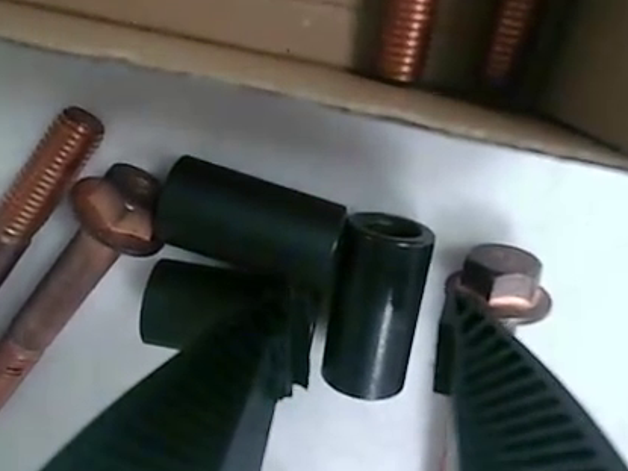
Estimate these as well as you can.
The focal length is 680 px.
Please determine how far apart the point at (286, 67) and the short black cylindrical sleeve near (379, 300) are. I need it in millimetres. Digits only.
45
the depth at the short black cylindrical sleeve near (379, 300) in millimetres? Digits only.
125
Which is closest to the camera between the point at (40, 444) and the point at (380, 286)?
point at (380, 286)
